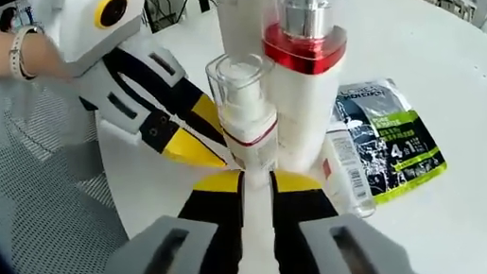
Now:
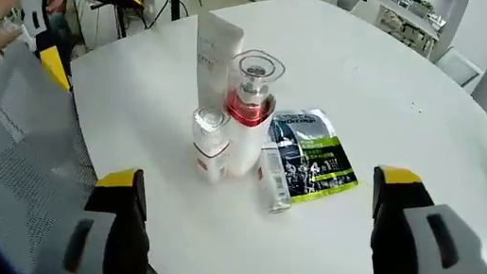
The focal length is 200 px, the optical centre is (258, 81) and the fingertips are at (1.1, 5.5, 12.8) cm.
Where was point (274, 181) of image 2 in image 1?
[349, 177]
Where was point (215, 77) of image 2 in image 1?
[243, 13]
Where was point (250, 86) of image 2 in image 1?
out of view
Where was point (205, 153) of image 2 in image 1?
[240, 139]
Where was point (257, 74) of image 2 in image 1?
out of view
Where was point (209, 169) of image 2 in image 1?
[249, 168]
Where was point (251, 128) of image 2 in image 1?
[310, 80]
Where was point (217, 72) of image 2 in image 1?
[246, 2]
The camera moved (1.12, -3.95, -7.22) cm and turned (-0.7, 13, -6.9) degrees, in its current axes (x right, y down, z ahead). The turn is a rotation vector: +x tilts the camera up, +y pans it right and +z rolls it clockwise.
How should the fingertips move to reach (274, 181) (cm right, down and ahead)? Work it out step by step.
In image 1: (349, 177)
Lens distortion: too large to triangulate
Estimated depth ~ 21.3 cm
Right of the camera ~ 1.8 cm
Down from the camera ~ 11.7 cm
From the fingertips = (right, down, depth) - fingertips = (1.8, 11.7, 21.3) - (1.1, 5.5, 12.8) = (0.7, 6.2, 8.5) cm
Between the fingers? no
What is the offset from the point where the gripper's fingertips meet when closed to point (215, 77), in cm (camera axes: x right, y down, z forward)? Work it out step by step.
In image 1: (243, 13)
Lens distortion: small
Corrected for the turn = (243, 13) rotated by (0.7, -13, 6.9) degrees = (205, 3)
Parallax in y = 3 - 77 = -74 px
Pixels from centre = 3 - 81 = -78 px
Depth = (focal length * move down - pixels from centre * move ahead) / parallax = (200 * (-3.95) - (-78) * (-7.22)) / (-74) = (-790 - 563.16) / (-74) = -1353.16 / (-74) = 18.3 cm
Right of the camera ~ -4.1 cm
Down from the camera ~ -0.3 cm
From the fingertips = (right, down, depth) - fingertips = (-4.1, -0.3, 18.3) - (1.1, 5.5, 12.8) = (-5.2, -5.8, 5.5) cm
Between the fingers? no
